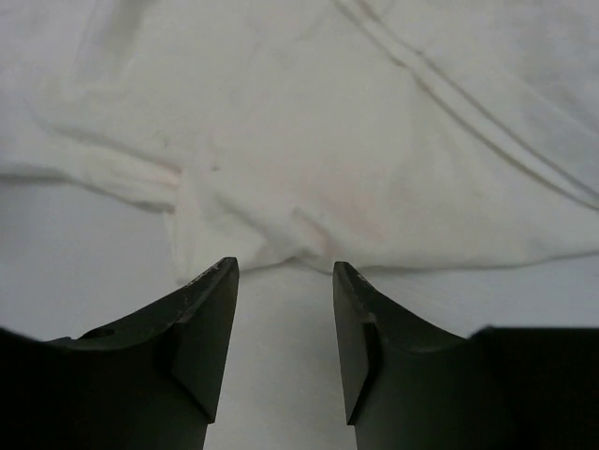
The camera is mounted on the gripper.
how much further does the gripper need to advance to be level with the cloth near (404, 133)
Give it in m. A rough figure will do. Use a full sentence. -> The cloth lies ahead of the gripper tips, along the gripper axis, by 0.11 m.
What's the left-right separation from the fingertips to the cloth? Give it in m. A rough figure will do. Use a full sentence. -> The lateral move that lines the hand up with the cloth is 0.07 m right.
